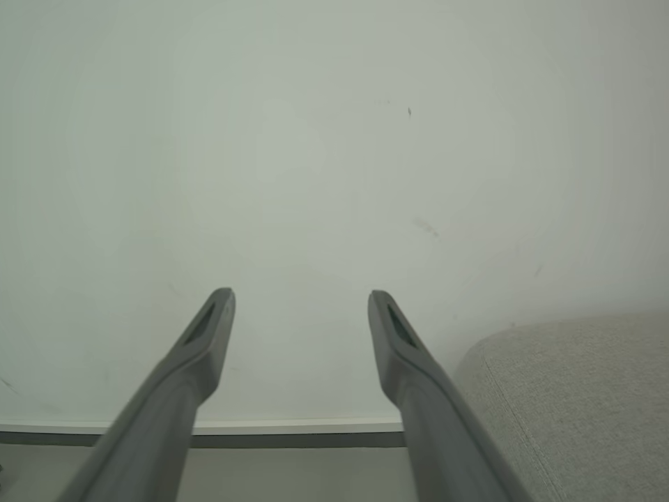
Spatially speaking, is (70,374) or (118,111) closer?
(118,111)

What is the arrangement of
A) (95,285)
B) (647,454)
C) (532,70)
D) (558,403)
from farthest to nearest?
(95,285), (532,70), (558,403), (647,454)

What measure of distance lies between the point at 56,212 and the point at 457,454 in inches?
27.17

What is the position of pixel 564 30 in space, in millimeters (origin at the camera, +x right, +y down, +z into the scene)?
(277, -266, 439)

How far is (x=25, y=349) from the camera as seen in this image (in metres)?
0.63

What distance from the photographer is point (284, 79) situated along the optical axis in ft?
1.53

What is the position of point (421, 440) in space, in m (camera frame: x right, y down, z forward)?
(0.018, 0.040, 0.069)

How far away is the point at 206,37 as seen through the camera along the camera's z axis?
0.46 m

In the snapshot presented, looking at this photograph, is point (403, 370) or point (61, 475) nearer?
point (403, 370)

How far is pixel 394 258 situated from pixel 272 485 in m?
0.48

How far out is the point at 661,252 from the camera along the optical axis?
518mm

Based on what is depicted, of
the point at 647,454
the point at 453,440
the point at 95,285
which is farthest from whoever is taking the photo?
the point at 95,285

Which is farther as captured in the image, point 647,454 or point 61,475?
point 61,475

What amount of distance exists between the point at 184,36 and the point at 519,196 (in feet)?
1.66

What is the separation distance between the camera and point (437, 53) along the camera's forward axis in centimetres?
45.3

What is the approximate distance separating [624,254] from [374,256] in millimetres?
365

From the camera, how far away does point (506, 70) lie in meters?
0.46

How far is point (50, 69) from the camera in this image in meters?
0.47

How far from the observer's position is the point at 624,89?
455 mm

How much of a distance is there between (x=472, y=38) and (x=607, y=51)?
165 mm

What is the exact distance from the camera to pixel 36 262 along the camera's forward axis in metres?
0.56

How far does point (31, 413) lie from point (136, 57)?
80.1 centimetres

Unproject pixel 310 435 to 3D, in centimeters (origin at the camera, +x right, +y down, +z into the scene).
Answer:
(-4.9, 37.0, 65.3)
